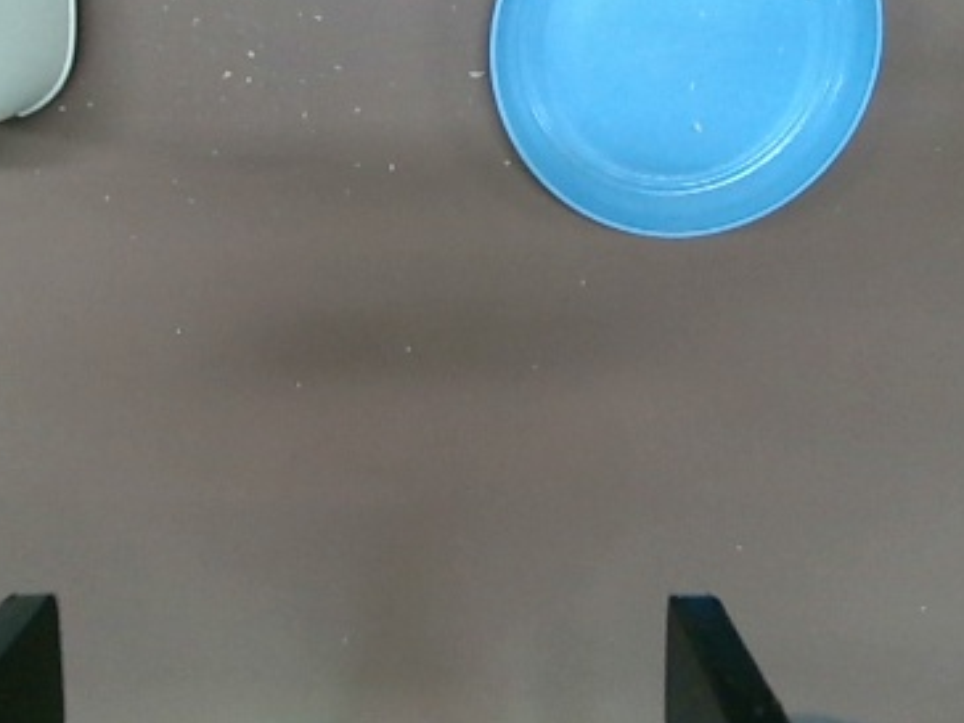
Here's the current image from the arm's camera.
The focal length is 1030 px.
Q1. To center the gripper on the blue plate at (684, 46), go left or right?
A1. It's right for the blue plate at (684, 46).

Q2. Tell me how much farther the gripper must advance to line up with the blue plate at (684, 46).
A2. 15.1 inches along the approach axis.

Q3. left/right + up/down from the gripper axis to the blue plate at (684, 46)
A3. It's 5.6 inches to the right and 4.9 inches up.

